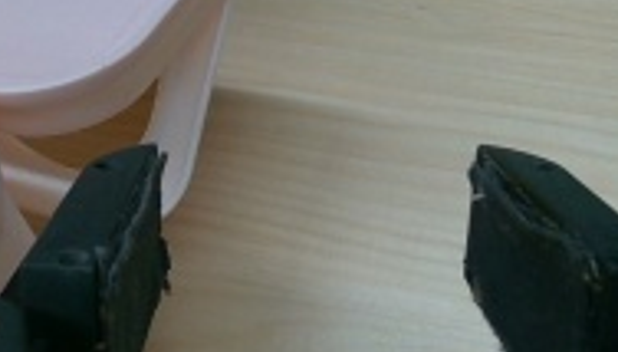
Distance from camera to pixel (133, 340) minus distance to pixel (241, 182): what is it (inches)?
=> -7.7 inches
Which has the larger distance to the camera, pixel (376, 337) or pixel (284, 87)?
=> pixel (284, 87)
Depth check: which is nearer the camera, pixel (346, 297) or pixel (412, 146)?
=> pixel (346, 297)
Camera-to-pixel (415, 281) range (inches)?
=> 9.5 inches
